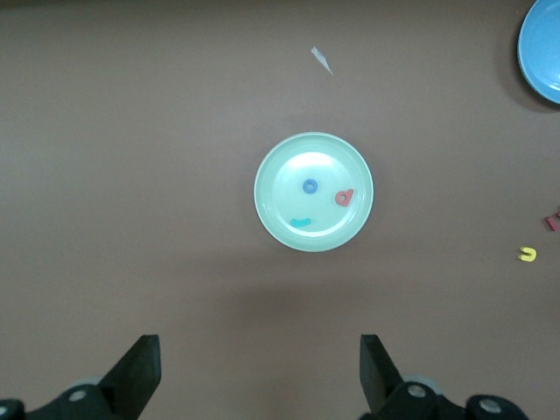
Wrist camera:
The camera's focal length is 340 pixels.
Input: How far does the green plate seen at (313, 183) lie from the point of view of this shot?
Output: Depth: 58.0cm.
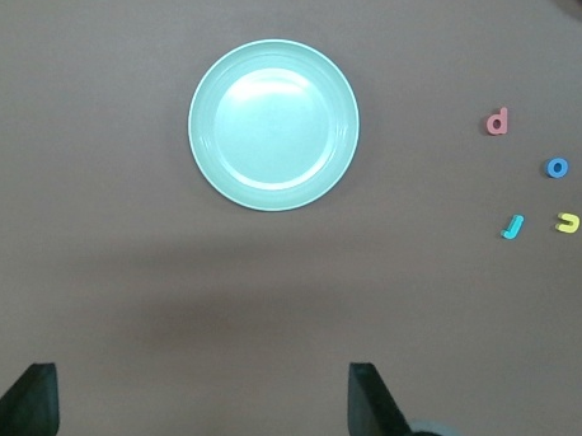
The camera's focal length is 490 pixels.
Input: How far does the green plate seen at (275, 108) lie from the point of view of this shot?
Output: Depth: 58.8cm.
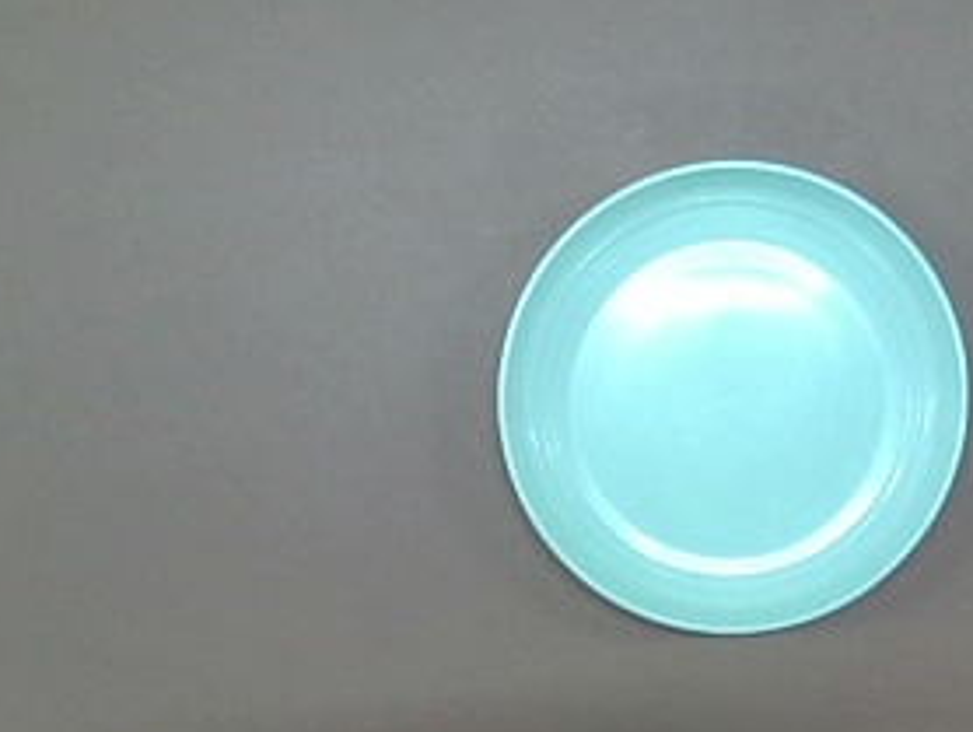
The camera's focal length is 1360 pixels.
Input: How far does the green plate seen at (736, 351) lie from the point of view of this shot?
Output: Depth: 58.8cm.
